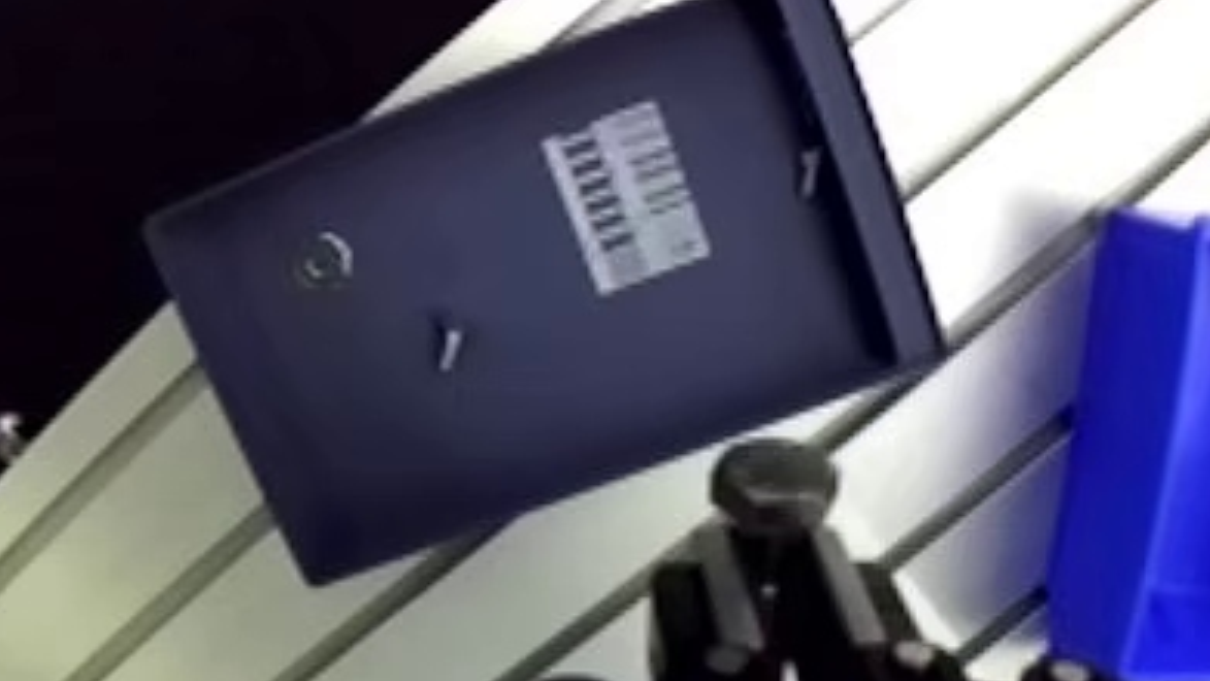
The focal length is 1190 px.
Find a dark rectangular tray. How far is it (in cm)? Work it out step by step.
Location: (530, 289)
Opposite edges: (220, 398), (879, 155)
Size in pixels = sqrt((879 - 220)^2 + (398 - 155)^2) = 702 px
Real size ≈ 20.7 cm
Depth = focal length * real size / size in pixels = 1190 * 20.7 / 702 = 35.1 cm
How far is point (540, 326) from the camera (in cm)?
36.5
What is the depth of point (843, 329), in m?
0.364
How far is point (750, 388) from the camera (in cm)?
37.0
